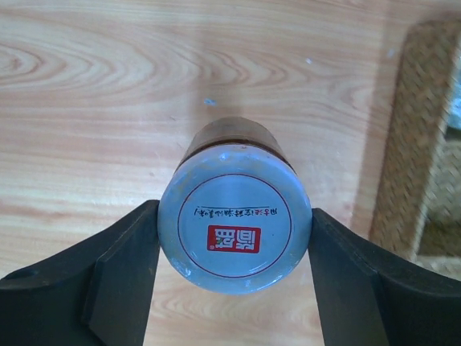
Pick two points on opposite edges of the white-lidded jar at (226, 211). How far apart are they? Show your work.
Real span ≈ 5.8 cm
Endpoints: (163, 250), (293, 172)
Apparent span = √((293 − 163)² + (250 − 172)²) = 152 px
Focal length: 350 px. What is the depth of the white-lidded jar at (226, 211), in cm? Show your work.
Distance = focal length × real span / apparent span = 350 × 5.8 / 152 = 13.4 cm
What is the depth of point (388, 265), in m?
0.08
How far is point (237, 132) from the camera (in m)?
0.16
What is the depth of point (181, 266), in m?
0.14
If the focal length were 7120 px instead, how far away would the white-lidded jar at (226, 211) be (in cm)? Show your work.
Distance = focal length × real span / apparent span = 7120 × 5.8 / 152 = 271.7 cm
